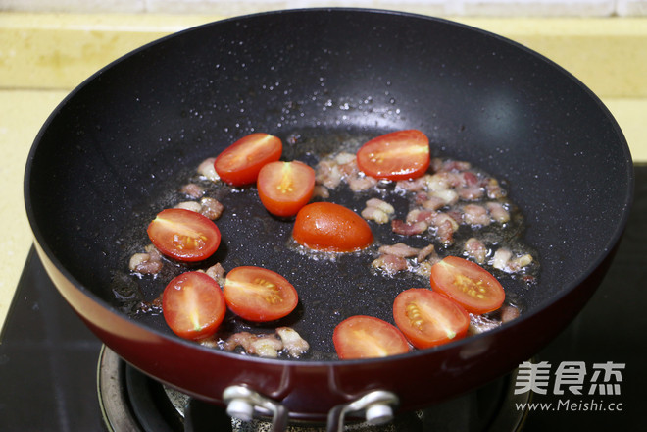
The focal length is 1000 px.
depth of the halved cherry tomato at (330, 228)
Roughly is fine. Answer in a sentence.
The camera is 49 cm from the halved cherry tomato at (330, 228).

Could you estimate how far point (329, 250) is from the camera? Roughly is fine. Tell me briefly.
Close to 50 cm.

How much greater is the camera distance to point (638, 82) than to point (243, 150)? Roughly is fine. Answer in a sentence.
It's 11 cm deeper.

